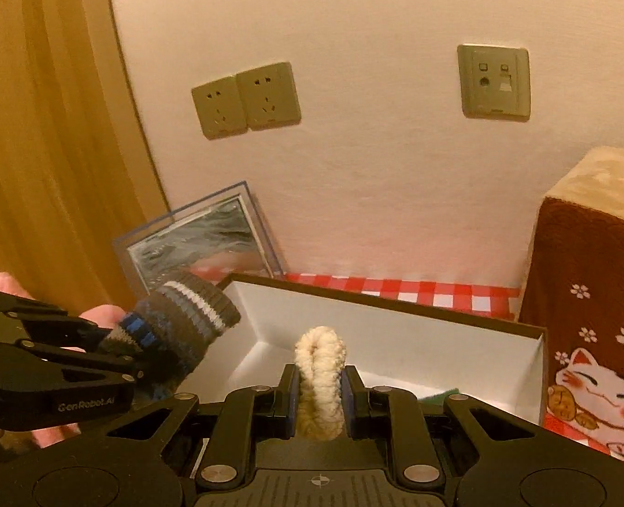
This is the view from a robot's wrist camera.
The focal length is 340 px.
> How much distance lies between the separate wall plate seen at (493,82) and the spot at (300,58), point to point?
(a) 239 millimetres
(b) 522 millimetres
a
> Compute the depth of the spot at (257,296) in camera coordinates.
(a) 224 millimetres
(b) 127 millimetres
(c) 72 millimetres
(d) 396 millimetres
d
> Along the viewing direction, how far away is the separate wall plate seen at (493,82)?
(a) 500 millimetres
(b) 323 millimetres
(c) 135 millimetres
(d) 209 millimetres
b
> From where the camera stands, is the spot at (173,367) or the spot at (209,148) closer?
(a) the spot at (209,148)
(b) the spot at (173,367)
b
> Find the depth of the spot at (252,21).
(a) 390 millimetres
(b) 268 millimetres
(c) 566 millimetres
(d) 823 millimetres
a
